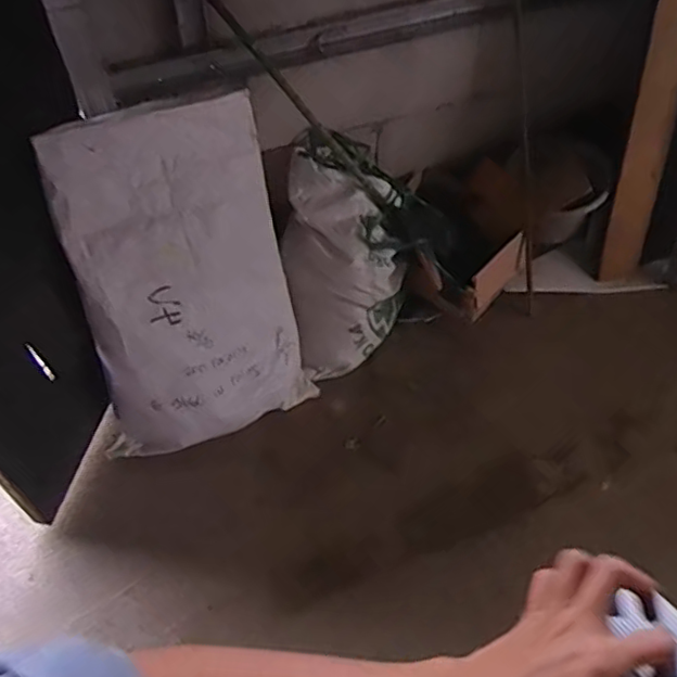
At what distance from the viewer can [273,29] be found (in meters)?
1.39

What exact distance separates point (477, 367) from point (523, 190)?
0.46 metres

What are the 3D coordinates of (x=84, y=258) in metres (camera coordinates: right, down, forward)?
(-0.487, -0.153, 1.254)

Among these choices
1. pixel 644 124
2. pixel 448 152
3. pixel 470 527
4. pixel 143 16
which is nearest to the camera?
pixel 143 16

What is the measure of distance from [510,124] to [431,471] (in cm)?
95.5

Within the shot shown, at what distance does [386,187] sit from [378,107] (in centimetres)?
22.5

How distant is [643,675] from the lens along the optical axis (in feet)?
1.23

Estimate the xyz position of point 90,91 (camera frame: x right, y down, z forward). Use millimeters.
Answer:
(-512, -510, 1350)

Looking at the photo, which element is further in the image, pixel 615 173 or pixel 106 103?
pixel 615 173

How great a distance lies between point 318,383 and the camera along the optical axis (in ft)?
5.38

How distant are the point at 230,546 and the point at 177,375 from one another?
0.39 m

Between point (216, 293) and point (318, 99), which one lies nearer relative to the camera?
point (216, 293)

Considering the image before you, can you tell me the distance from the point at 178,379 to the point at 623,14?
4.439 ft

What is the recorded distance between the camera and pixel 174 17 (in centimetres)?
130.7

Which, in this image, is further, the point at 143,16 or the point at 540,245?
the point at 540,245

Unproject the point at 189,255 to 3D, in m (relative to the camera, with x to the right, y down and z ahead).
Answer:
(-0.295, -0.164, 1.298)

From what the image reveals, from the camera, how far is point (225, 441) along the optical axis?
152.0 cm

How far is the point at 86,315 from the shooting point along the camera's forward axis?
51.86 inches

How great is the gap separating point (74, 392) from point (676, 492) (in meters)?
1.30

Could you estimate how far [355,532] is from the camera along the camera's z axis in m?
1.44

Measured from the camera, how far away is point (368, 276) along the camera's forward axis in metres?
1.54

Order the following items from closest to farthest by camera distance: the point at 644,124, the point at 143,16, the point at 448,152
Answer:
1. the point at 143,16
2. the point at 644,124
3. the point at 448,152

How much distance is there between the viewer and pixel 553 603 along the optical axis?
15.53 inches
